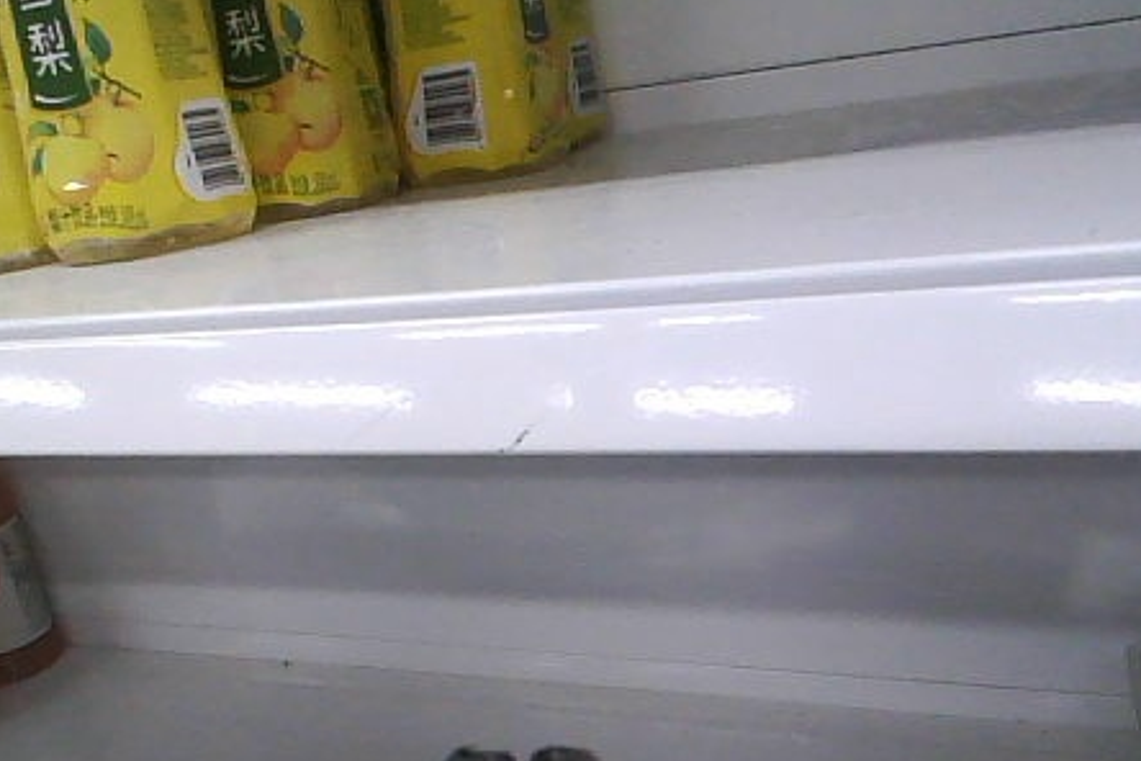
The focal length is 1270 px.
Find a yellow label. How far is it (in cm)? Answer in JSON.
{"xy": [140, 168], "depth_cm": 39.8}
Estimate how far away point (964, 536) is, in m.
0.602
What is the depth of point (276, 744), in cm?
72.3
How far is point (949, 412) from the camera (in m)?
0.237
